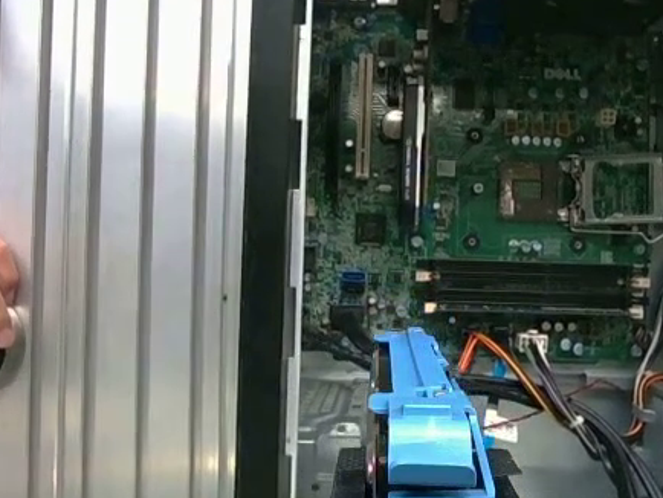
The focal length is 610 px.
How far off is point (x=639, y=19) from the blue bracket at (x=423, y=443)?
Options: 193 millimetres | 543 millimetres | 324 millimetres | 909 millimetres
324 millimetres
Point (x=161, y=54) from point (x=610, y=211), distance?
Options: 344 millimetres | 509 millimetres | 754 millimetres | 1117 millimetres
344 millimetres
How far is point (x=95, y=390) from where the picture was taken?
Options: 459 millimetres | 244 millimetres | 862 millimetres | 130 millimetres
459 millimetres
Give me the depth of the blue bracket at (x=423, y=443).
Options: 124 millimetres | 59 millimetres
124 millimetres
I want to know how far point (x=610, y=211) is from the camera.
Options: 1326 millimetres | 2403 millimetres | 731 millimetres | 403 millimetres
403 millimetres
